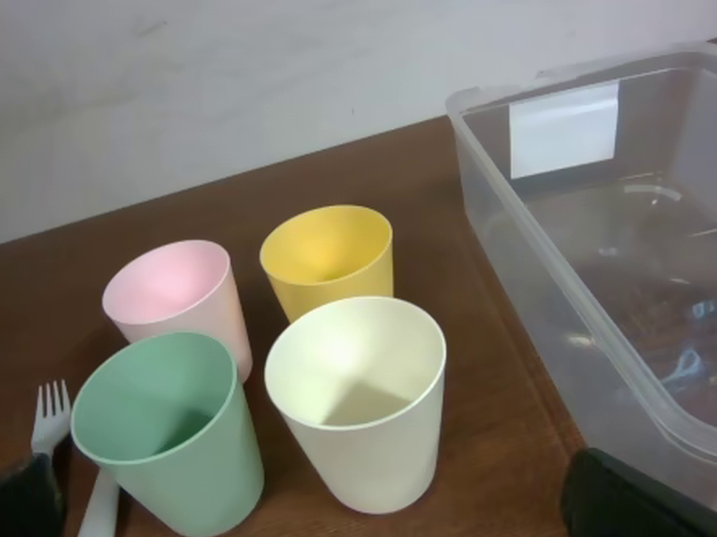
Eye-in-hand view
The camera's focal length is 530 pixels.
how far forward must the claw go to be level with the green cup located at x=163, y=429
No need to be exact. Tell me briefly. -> Around 157 mm forward.
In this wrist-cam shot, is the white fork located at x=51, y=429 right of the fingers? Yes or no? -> no
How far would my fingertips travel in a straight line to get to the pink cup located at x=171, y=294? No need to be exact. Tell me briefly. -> Estimated at 266 mm.
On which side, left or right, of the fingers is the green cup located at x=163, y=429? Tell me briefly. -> Looks like left.
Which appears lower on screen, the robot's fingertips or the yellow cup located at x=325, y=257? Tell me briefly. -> The robot's fingertips are lower in the frame.
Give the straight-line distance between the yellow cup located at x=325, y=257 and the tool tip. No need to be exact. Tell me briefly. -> 249 mm, roughly.
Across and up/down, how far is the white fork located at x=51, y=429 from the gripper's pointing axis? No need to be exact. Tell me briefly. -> The gripper should go 175 mm left and 158 mm down.
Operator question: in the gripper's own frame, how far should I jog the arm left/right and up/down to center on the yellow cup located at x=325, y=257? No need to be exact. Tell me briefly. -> Go 4 mm right and 56 mm down.
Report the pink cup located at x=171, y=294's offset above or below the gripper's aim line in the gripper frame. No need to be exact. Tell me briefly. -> Move 79 mm down.
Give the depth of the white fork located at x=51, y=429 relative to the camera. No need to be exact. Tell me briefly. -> Maybe 342 mm.
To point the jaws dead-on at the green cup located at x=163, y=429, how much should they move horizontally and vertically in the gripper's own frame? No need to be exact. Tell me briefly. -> Shift 86 mm left and 123 mm down.
